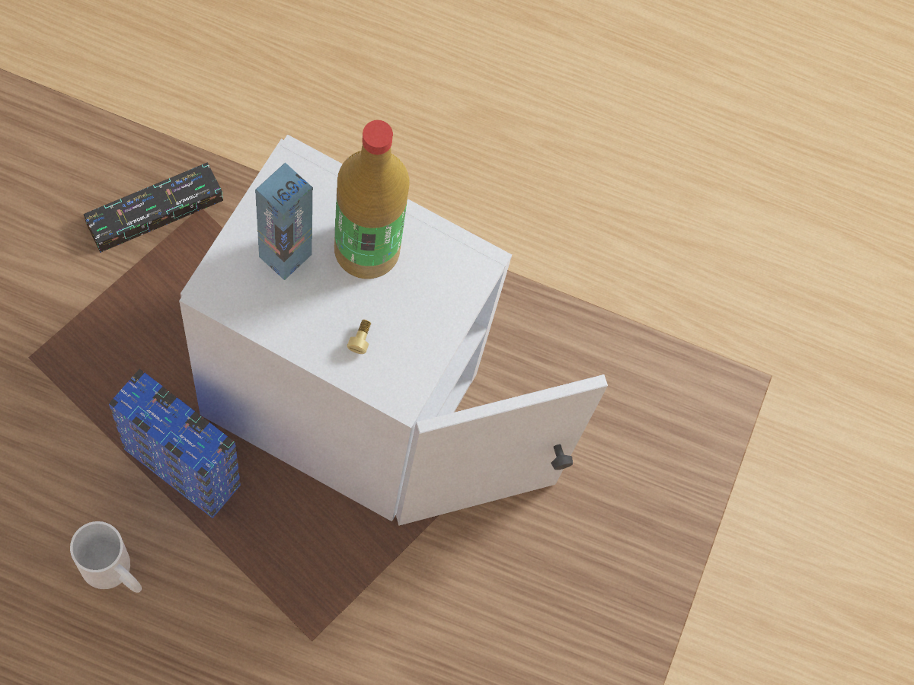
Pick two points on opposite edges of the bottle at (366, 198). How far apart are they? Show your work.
True size ≈ 7.3 cm
Endpoints: (336, 194), (406, 204)
Apparent size = √((406 - 336)² + (204 - 194)²) = 71 px
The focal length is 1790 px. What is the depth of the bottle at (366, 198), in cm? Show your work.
Distance = focal length × true size / apparent size = 1790 × 7.3 / 71 = 184.0 cm
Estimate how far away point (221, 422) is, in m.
2.411
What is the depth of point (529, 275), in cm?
340.7
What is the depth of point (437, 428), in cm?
199.4
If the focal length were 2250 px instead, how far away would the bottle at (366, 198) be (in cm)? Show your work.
Distance = focal length × true size / apparent size = 2250 × 7.3 / 71 = 231.3 cm
